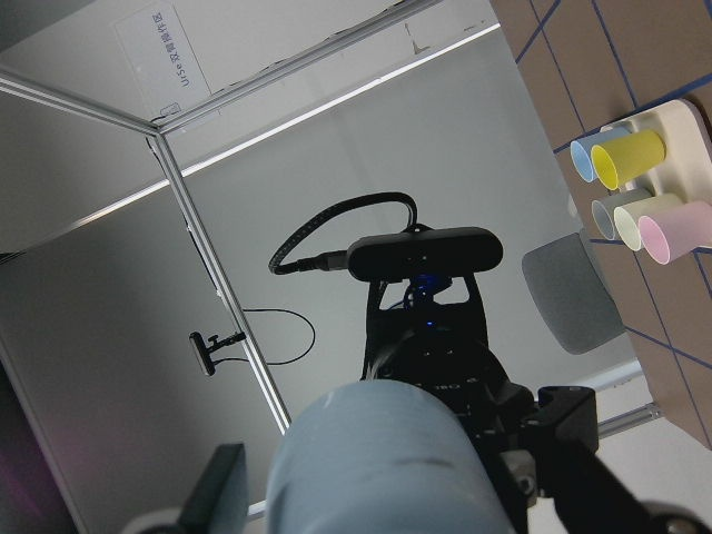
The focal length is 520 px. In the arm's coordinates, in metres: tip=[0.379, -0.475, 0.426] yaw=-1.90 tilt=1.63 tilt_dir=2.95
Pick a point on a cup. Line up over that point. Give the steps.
Cup: at (378, 456)
Spot straight below the gripper: right of the picture
Offset right in the picture ~ -0.021 m
Offset up in the picture ~ 0.030 m
Picture right, in the arm's axes = (cos(yaw), sin(yaw)) = (cos(-1.90), sin(-1.90)) = (-0.323, -0.946)
Picture up, in the arm's axes = (-sin(yaw), cos(yaw)) = (0.946, -0.323)
Move = offset right * picture right + offset up * picture up = -0.021 * (-0.323, -0.946) + 0.030 * (0.946, -0.323) = (0.035, 0.010) m
Target = tip + move = (0.379, -0.475) + (0.035, 0.010) = (0.414, -0.465) m
Length of the move = sqrt(0.035**2 + 0.010**2) = 0.036 m
Lined up before moving (within 0.02 m)? 0.036 >= 0.02, so no
